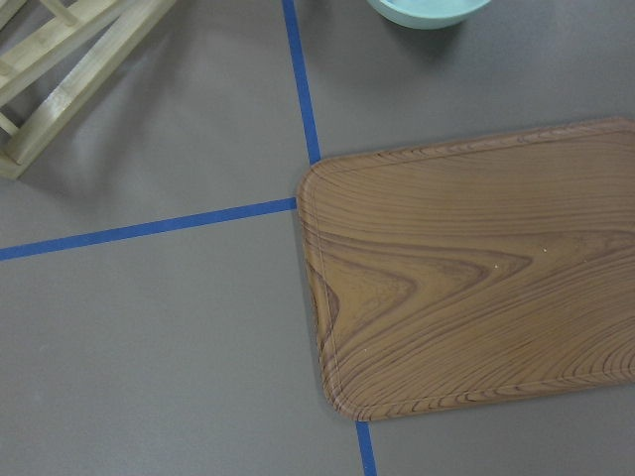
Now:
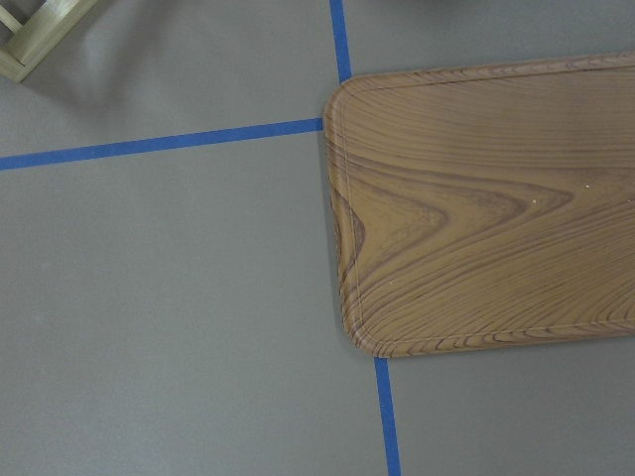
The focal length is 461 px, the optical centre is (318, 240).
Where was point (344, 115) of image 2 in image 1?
[315, 196]
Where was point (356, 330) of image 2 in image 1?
[336, 397]
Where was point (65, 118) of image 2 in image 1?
[59, 209]
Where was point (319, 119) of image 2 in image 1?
[293, 199]
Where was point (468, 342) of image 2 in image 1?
[442, 403]
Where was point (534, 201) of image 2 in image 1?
[496, 267]
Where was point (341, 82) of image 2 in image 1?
[311, 165]
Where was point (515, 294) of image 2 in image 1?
[484, 355]
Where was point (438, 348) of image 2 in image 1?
[414, 410]
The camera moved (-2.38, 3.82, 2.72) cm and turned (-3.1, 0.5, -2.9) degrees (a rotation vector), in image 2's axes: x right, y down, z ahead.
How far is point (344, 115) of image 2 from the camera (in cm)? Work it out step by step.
Match in image 1: (315, 196)
Lens distortion: small
With the camera's turn undone = (315, 196) rotated by (3.1, -0.5, 2.9) degrees = (314, 170)
Parallax in y = 170 - 115 = 55 px
Pixels from centre = 170 - 240 = -70 px
Depth = (focal length · move down - pixels from centre · move ahead) / parallax = (461 · 3.82 - (-70) · 2.72) / 55 = (1761.02 - (-190.4)) / 55 = 1951.42 / 55 = 35.5 cm
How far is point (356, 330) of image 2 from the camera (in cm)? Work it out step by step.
Match in image 1: (336, 397)
Lens distortion: small
With the camera's turn undone = (336, 397) rotated by (3.1, -0.5, 2.9) degrees = (324, 370)
Parallax in y = 370 - 330 = 40 px
Pixels from centre = 370 - 240 = 130 px
Depth = (focal length · move down - pixels from centre · move ahead) / parallax = (461 · 3.82 - 130 · 2.72) / 40 = (1761.02 - 353.6) / 40 = 1407.42 / 40 = 35.2 cm
